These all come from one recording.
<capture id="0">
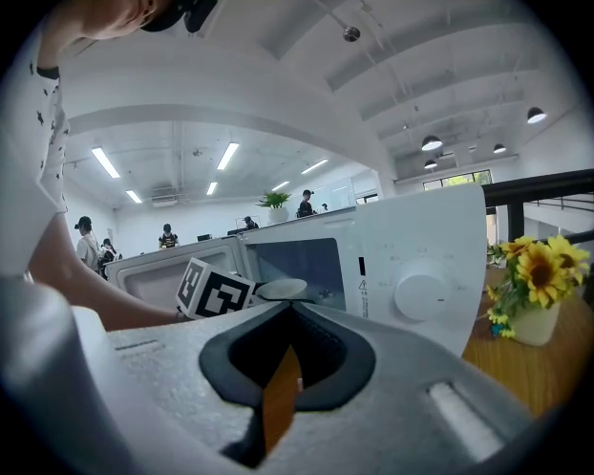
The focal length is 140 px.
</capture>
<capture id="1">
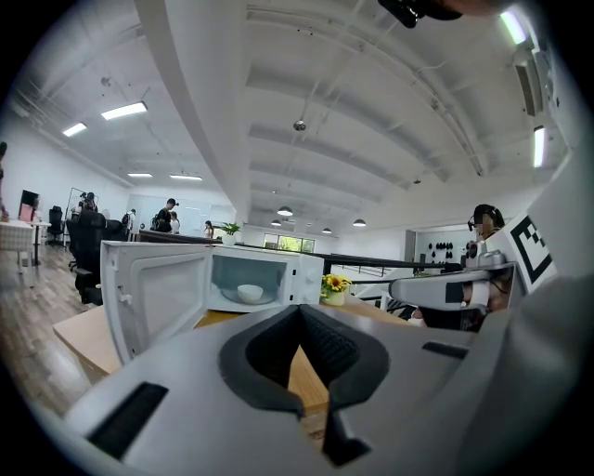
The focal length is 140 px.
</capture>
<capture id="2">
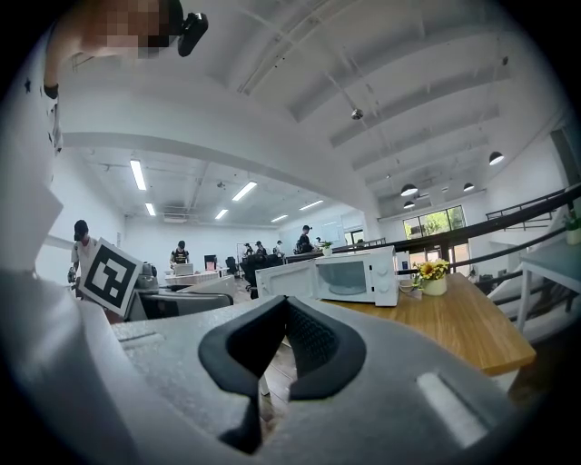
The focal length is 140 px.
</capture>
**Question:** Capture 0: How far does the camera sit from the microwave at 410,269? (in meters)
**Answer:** 0.09

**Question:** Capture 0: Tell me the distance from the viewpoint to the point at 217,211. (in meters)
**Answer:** 5.22

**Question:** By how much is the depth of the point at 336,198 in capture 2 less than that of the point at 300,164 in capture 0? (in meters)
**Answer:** 1.67

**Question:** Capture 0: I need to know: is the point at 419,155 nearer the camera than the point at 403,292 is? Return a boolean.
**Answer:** False

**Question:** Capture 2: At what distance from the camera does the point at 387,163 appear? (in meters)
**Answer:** 3.80

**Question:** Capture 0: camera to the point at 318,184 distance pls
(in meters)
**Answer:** 5.27

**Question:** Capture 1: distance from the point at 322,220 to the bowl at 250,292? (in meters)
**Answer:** 6.16

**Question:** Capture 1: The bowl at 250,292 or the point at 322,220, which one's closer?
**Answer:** bowl at 250,292

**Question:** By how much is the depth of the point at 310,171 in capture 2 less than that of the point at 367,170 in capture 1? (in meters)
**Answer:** 1.36

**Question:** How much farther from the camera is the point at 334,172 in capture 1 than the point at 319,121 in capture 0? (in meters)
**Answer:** 2.36

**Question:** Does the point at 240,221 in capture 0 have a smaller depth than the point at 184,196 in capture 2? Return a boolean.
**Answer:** False

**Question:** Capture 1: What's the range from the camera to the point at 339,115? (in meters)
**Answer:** 2.19

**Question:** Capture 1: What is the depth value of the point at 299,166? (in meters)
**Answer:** 4.11

